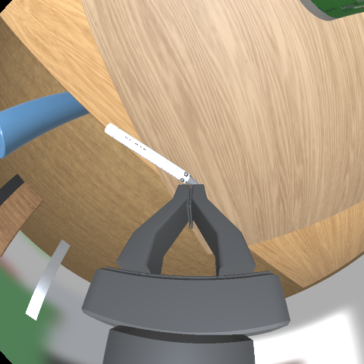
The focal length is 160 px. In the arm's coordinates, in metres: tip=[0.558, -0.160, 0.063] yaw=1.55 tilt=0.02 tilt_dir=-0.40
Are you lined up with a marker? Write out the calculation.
Marker: pixel (149, 154)
Spot straight below the gripper: (194, 169)
Gap right in the image ≈ -0.042 m
Gap up in the image ≈ 0.023 m
Image right, in the arm's axes = (cos(yaw), sin(yaw)) = (cos(1.55), sin(1.55)) = (0.021, 1.000)
Image up, in the arm's axes = (-sin(yaw), cos(yaw)) = (-1.000, 0.021)
Move = gap right · image right + gap up · image up = -0.042 · (0.021, 1.000) + 0.023 · (-1.000, 0.021) = (-0.024, -0.042) m
Goal = tip + move = (0.558, -0.160) + (-0.024, -0.042) = (0.534, -0.202) m
Length of the move = √((-0.024)² + (-0.042)²) = 0.048 m
Lined up (within 0.02 m)? 0.048 ≥ 0.02, so no
